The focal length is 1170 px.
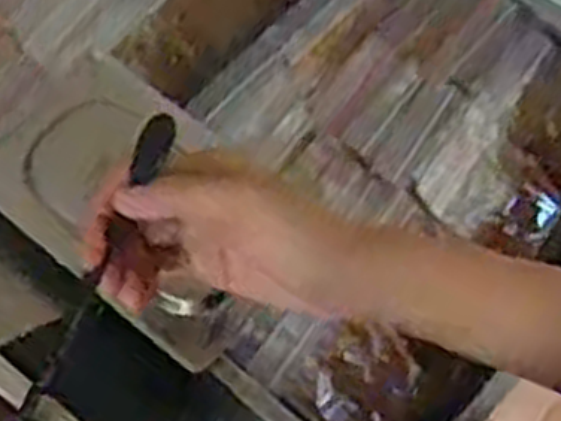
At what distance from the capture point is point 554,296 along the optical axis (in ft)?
1.685

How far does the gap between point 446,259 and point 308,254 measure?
5.9 cm

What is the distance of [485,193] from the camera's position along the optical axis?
0.683 m

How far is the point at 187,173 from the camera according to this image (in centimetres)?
51.3

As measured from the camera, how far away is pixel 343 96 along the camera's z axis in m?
0.683

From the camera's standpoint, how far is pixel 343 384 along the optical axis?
639mm

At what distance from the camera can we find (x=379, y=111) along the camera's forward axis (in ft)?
2.258

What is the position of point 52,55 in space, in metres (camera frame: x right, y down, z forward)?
(-0.135, -0.092, 0.685)

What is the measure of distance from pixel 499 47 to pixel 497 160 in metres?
0.071

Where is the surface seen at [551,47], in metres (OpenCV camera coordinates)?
(0.160, -0.098, 0.720)

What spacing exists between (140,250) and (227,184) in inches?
2.56

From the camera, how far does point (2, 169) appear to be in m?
0.650

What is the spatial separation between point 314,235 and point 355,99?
7.25 inches

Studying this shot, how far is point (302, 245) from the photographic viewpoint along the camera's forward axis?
51.8 centimetres

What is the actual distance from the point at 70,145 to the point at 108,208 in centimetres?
15.4

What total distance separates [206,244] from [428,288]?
0.100 m

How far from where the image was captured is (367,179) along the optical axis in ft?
2.223

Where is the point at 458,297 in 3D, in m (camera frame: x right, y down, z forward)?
(0.076, 0.038, 0.518)
